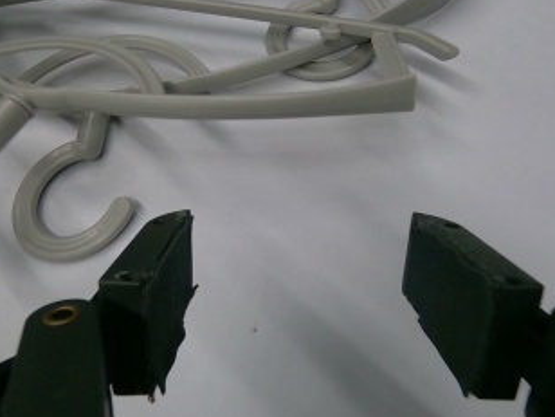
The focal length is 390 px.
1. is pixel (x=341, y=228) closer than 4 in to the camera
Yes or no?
no
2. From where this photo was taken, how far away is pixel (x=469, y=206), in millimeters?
169 mm
